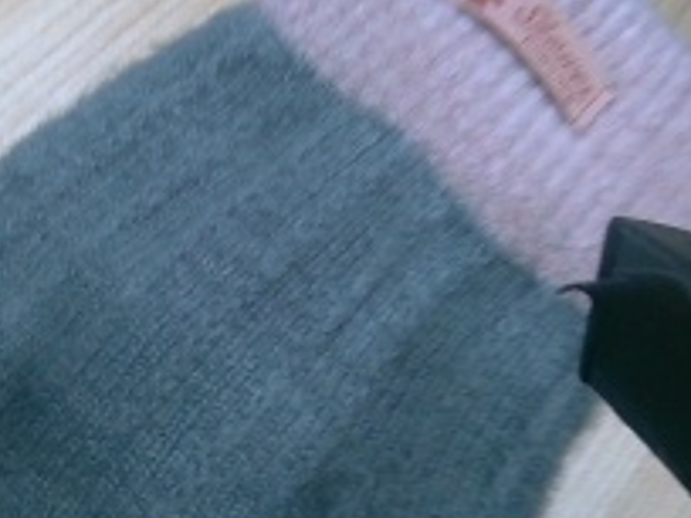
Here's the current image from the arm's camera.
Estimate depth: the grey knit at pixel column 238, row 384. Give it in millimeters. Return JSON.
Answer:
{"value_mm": 120}
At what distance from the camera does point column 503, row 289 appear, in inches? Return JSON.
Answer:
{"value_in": 5.3}
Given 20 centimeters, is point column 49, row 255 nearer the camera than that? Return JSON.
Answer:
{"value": true}
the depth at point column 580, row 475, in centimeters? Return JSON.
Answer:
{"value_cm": 14.2}
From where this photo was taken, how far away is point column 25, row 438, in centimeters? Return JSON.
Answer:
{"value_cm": 11.2}
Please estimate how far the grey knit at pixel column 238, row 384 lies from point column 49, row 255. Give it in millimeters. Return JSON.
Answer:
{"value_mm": 40}
